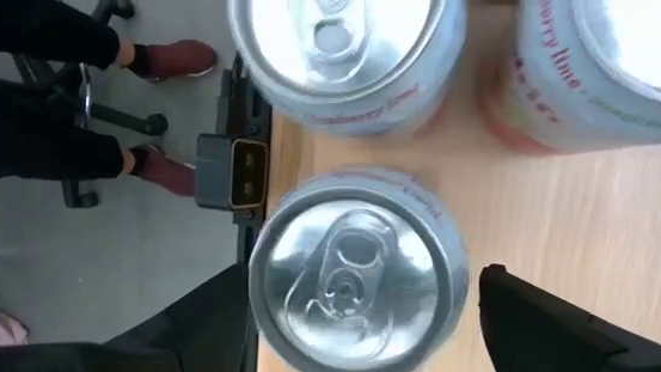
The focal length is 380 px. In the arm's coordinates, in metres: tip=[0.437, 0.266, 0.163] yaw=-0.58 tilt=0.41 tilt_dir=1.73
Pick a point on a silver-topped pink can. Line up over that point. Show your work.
Silver-topped pink can: pixel (357, 287)
Where the gripper would land: (368, 282)
Error right in the picture ≈ 0.000 m
Error up in the picture ≈ 0.001 m
Picture right, in the arm's axes = (cos(yaw), sin(yaw)) = (cos(-0.58), sin(-0.58)) = (0.836, -0.548)
Picture up, in the arm's axes = (-sin(yaw), cos(yaw)) = (0.548, 0.836)
Move = error right × picture right + error up × picture up = 0.000 × (0.836, -0.548) + 0.001 × (0.548, 0.836) = (0.001, 0.001) m
Goal = tip + move = (0.437, 0.266) + (0.001, 0.001) = (0.438, 0.267) m
Distance to move = √(0.001² + 0.001²) = 0.001 m
Lined up already (within 0.02 m)? 0.001 < 0.02, so yes
